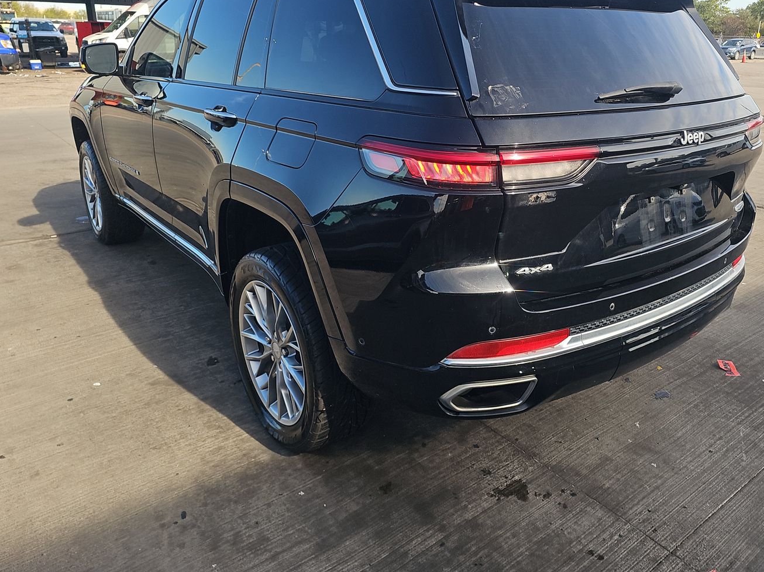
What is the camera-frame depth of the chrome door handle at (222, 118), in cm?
223.7
